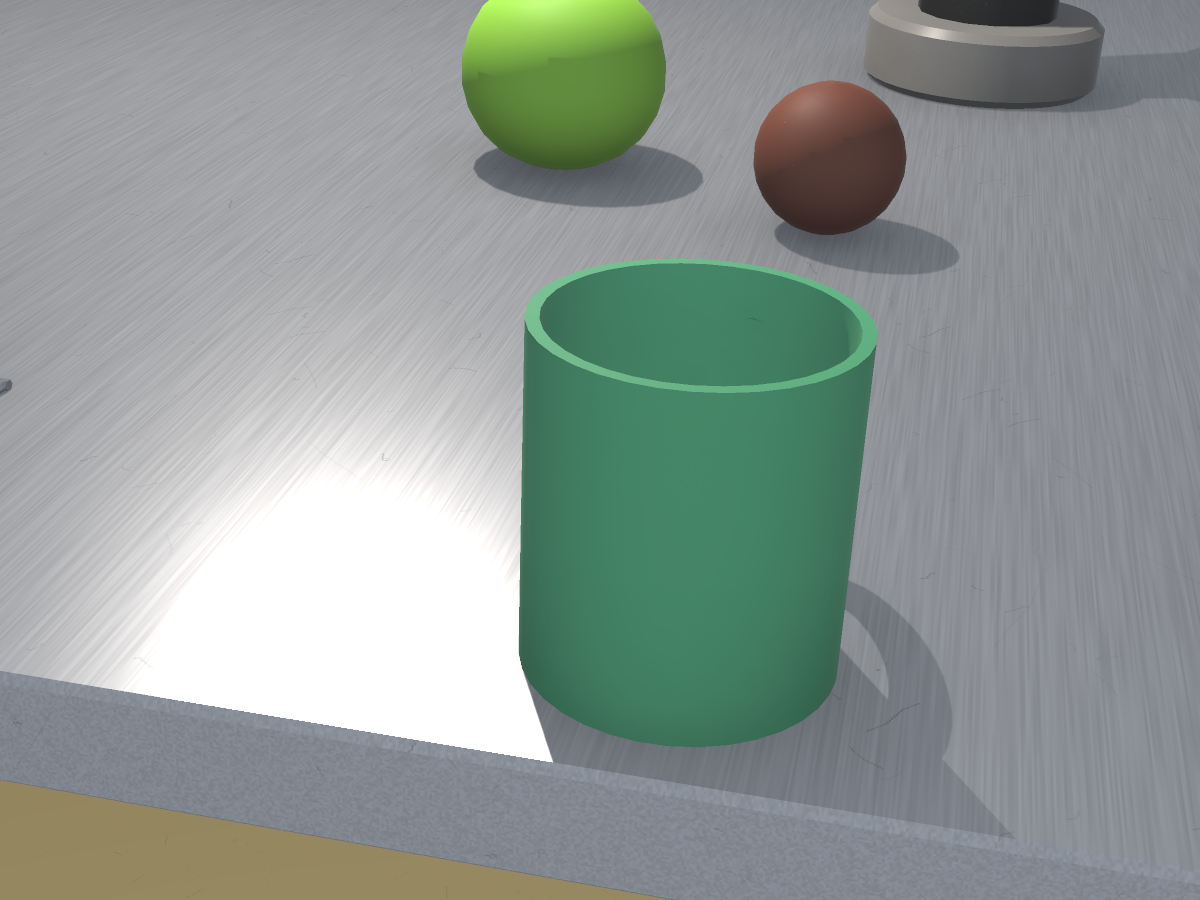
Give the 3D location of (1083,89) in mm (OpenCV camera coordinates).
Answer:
(238, -177, 826)

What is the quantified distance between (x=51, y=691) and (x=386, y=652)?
0.071 metres

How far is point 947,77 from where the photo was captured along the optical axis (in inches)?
31.91

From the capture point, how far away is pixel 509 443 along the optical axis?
46.9 cm

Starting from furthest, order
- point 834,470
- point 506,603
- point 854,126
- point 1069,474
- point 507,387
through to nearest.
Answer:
point 854,126 > point 507,387 > point 1069,474 > point 506,603 > point 834,470

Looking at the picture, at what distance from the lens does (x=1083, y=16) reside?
0.846 metres

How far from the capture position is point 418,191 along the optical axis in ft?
2.187

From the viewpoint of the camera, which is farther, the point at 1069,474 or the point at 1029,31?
the point at 1029,31

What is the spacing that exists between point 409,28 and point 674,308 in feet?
1.945

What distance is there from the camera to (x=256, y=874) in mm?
1642

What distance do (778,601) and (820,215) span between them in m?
0.305

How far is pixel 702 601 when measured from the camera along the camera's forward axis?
1.085ft

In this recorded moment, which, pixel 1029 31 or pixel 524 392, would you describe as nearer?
pixel 524 392

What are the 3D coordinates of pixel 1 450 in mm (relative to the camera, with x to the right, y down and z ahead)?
(-162, 0, 454)

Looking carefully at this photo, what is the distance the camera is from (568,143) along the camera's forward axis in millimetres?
667

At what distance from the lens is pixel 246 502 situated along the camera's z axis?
433 millimetres

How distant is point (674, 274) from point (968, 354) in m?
0.195
